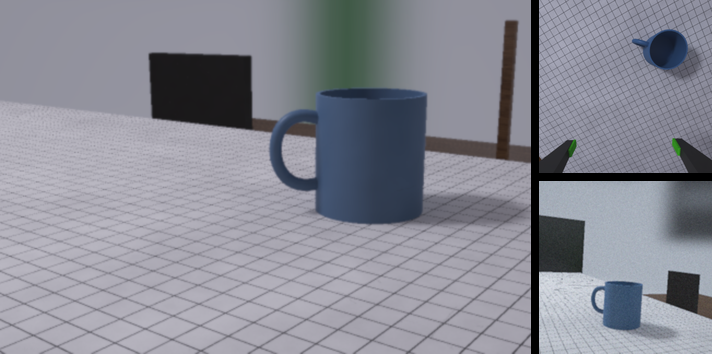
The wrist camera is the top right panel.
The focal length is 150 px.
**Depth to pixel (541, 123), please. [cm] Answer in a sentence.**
The image puts pixel (541, 123) at a depth of 45.5cm.

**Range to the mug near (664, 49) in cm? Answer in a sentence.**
The camera sees the mug near (664, 49) at a depth of 40.7cm.

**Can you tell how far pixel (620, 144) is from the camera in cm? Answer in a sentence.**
Pixel (620, 144) has a depth from the camera of 47.3cm.

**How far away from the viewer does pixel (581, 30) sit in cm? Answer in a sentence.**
The image puts pixel (581, 30) at a depth of 39.7cm.

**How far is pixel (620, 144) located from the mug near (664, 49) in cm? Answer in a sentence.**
The mug near (664, 49) lies at a distance from pixel (620, 144) of about 31.7cm.

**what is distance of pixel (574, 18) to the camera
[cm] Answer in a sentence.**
Pixel (574, 18) lies at roughly 39.1cm from the camera.

